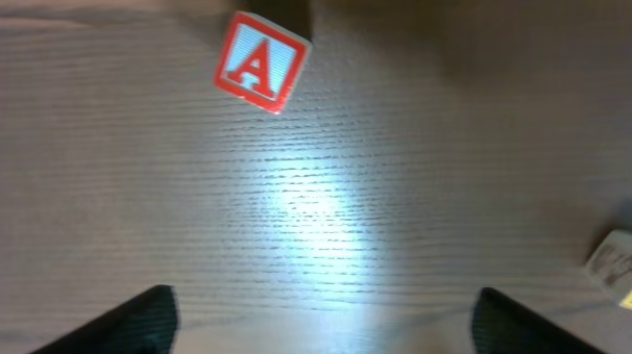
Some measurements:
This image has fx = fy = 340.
Q: Distance, please: fingertips to the block located at [618, 267]. Tell me briefly.
A: Distance from the claw tips to the block located at [618, 267] is estimated at 0.18 meters.
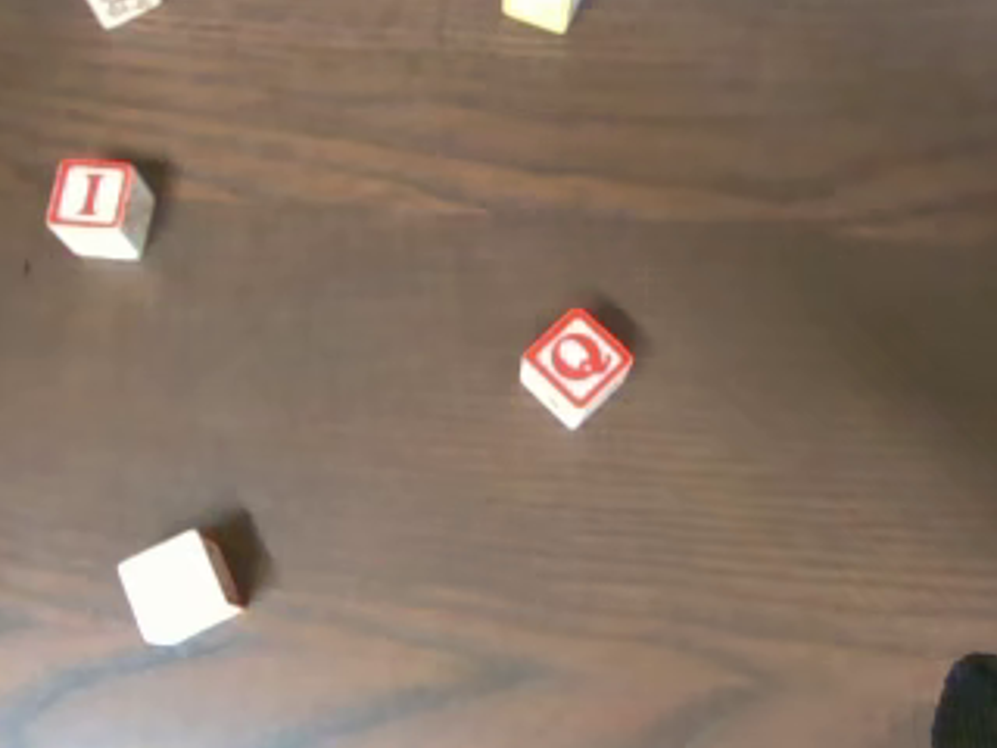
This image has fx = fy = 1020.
Q: Distance, please: fingertips to the block located at [577, 359]. Tell me briefly.
A: Distance from the claw tips to the block located at [577, 359] is estimated at 0.29 meters.
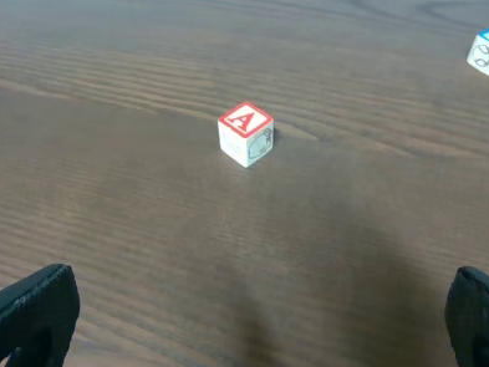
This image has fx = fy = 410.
Q: Distance, please: fingertips to the block located at [246, 122]. Tell me briefly.
A: Distance from the claw tips to the block located at [246, 122] is estimated at 0.20 meters.
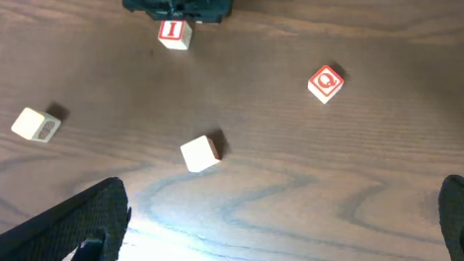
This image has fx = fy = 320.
Q: Distance, please: fingertips to the block located at [37, 125]. Tell me briefly.
A: Distance from the claw tips to the block located at [37, 125] is estimated at 0.40 meters.
